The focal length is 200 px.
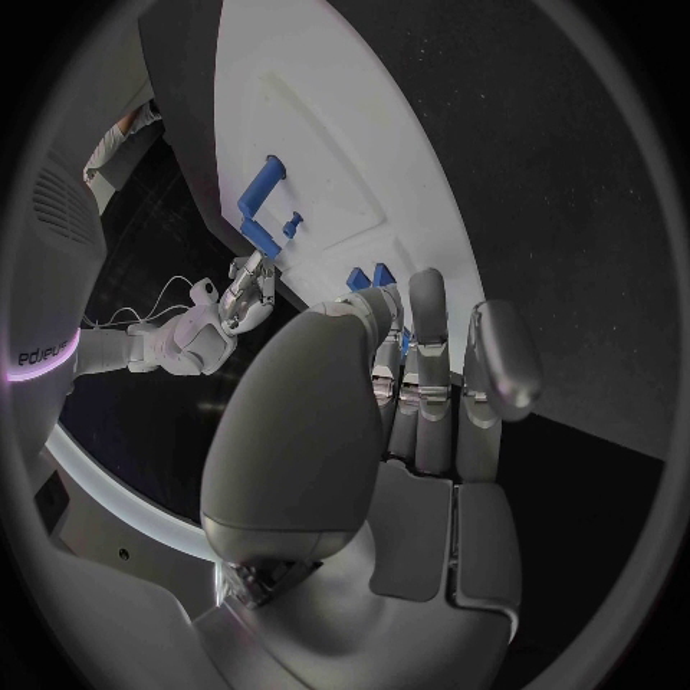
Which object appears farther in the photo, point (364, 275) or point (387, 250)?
point (364, 275)

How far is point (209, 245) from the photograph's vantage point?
0.846 m

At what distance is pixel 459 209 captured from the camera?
0.330 feet

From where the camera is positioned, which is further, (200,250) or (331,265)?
(200,250)

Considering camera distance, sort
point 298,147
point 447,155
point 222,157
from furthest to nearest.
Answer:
1. point 222,157
2. point 298,147
3. point 447,155

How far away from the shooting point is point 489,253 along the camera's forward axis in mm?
108

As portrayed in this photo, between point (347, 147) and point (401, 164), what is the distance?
36mm

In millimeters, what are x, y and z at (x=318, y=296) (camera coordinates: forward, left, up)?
(360, 56, 74)

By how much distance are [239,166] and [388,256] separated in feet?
0.557

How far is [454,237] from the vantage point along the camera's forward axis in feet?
0.364

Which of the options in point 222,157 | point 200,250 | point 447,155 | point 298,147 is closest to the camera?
point 447,155

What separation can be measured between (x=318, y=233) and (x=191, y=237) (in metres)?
1.054

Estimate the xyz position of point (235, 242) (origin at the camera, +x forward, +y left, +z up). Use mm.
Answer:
(432, 294, 216)

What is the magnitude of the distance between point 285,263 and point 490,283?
310mm

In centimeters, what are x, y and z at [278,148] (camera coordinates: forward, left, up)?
(11.3, 5.3, 11.8)

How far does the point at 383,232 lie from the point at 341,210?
1.41 inches

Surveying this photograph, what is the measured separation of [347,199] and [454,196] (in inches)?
2.93

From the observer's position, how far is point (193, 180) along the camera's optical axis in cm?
25.3

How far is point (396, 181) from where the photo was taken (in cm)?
10.4

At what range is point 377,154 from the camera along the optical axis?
0.310ft

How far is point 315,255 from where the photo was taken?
234 millimetres

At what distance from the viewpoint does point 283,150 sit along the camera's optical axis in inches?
4.45
